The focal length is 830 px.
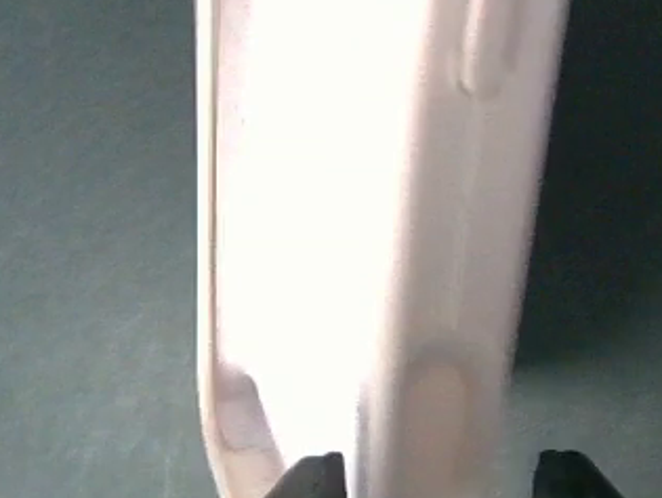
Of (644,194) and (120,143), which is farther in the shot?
(120,143)

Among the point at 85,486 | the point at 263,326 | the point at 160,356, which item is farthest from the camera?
the point at 85,486

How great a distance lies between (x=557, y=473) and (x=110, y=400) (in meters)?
0.11

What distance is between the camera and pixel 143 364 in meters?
0.17

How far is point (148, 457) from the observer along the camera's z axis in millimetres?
173

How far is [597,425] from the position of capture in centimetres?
12.6

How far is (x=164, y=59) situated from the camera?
141 millimetres

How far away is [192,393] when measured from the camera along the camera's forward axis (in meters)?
0.16

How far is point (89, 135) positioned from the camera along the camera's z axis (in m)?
0.15

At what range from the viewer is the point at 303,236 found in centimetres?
12.6

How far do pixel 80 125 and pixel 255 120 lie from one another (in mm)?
40

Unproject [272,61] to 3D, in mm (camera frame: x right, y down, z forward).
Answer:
(-9, -28, 124)

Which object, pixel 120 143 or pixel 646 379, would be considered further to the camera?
pixel 120 143

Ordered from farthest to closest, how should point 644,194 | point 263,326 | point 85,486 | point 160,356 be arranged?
point 85,486 > point 160,356 > point 263,326 > point 644,194

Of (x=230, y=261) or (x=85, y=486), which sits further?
(x=85, y=486)

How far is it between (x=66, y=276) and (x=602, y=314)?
0.10 meters

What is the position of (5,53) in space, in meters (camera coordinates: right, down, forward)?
(-0.060, -0.036, 0.156)

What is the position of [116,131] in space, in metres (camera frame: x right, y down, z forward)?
(-0.038, -0.021, 0.150)

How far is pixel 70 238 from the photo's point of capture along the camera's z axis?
16.3 cm

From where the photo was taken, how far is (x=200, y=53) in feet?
0.44

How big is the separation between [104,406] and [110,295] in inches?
1.01

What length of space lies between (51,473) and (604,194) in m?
0.14
